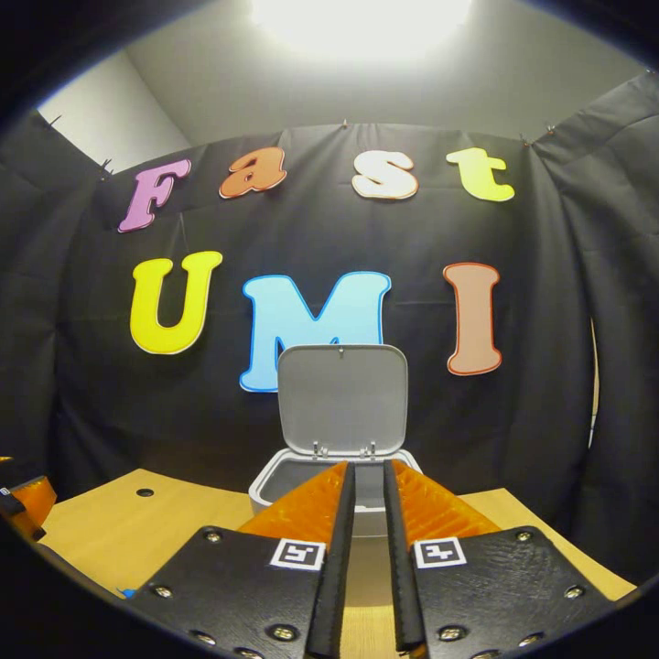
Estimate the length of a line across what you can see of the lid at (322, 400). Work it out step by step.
Actual span ≈ 19.0 cm
Edges: (278, 400), (406, 400)
Apparent span = 406 − 278 = 128 px
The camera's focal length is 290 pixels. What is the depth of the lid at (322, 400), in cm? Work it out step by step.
Distance from the camera = focal length × actual span / apparent span = 290 × 19.0 / 128 = 43.0 cm
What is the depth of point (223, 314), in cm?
62.8
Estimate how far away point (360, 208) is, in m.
0.680
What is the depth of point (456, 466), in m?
0.669
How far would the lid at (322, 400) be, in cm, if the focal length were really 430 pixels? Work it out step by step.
Distance from the camera = focal length × actual span / apparent span = 430 × 19.0 / 128 = 63.8 cm
